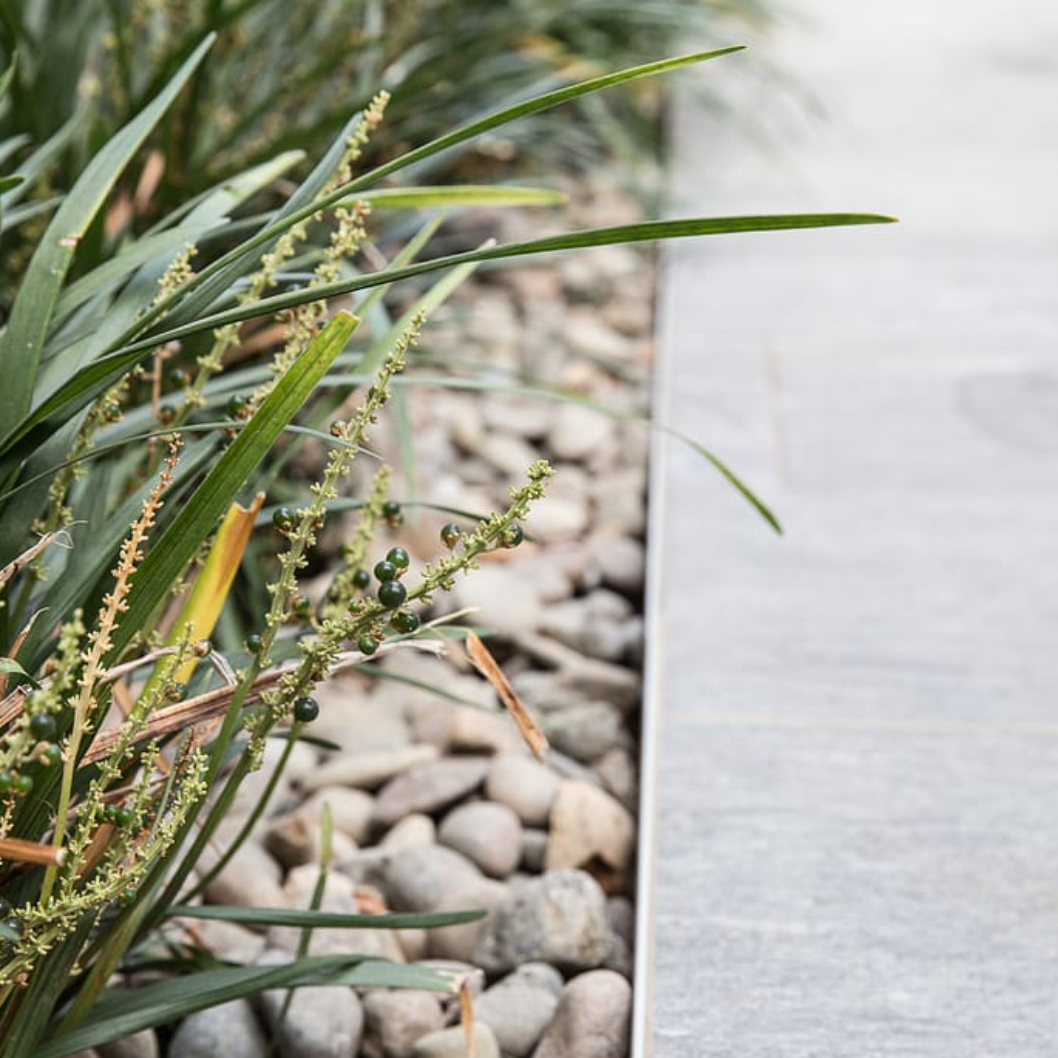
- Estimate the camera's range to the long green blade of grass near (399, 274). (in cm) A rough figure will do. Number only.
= 66
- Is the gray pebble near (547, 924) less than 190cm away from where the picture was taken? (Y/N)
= Y
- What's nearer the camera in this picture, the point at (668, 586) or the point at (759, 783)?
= point at (759, 783)
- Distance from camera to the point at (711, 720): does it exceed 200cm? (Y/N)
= N
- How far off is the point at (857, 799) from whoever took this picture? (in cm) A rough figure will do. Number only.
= 94
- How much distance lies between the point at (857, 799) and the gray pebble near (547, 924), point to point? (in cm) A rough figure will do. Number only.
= 14
